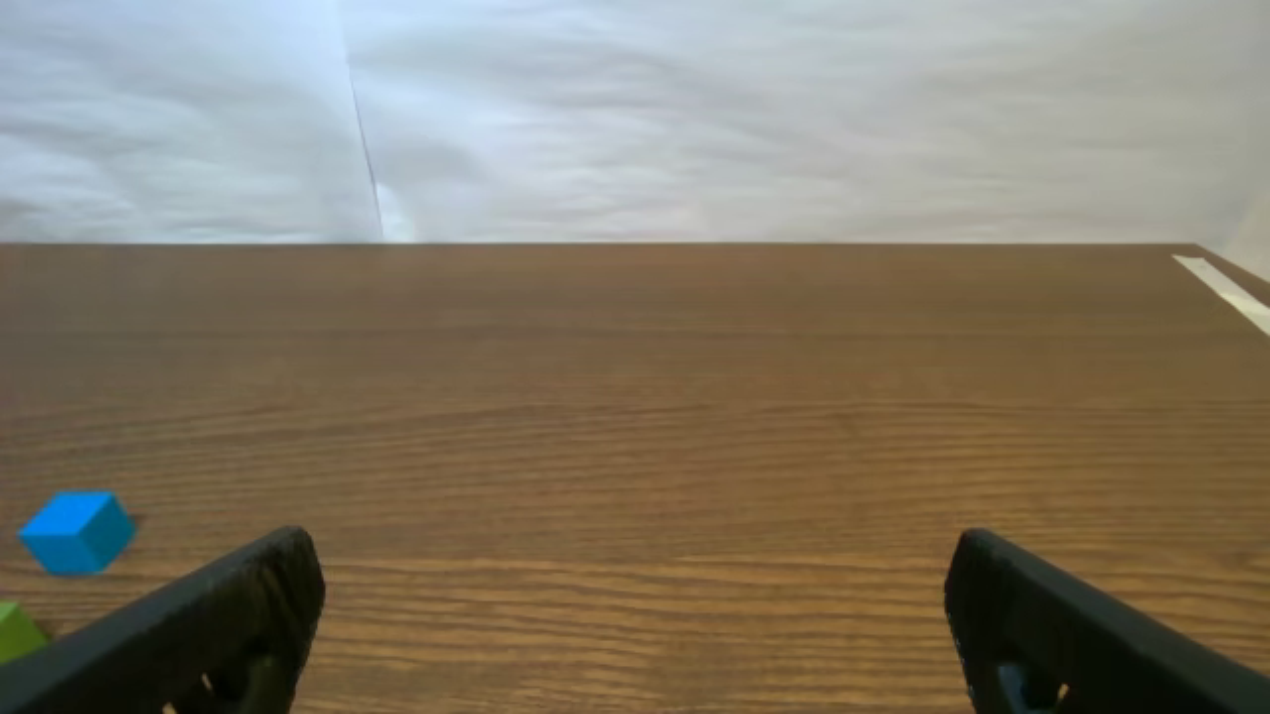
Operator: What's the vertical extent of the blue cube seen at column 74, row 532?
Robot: The blue cube seen at column 74, row 532 stands 2.6 cm high.
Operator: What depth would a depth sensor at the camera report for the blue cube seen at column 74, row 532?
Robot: The estimated depth of the blue cube seen at column 74, row 532 from the camera is 29.2 cm.
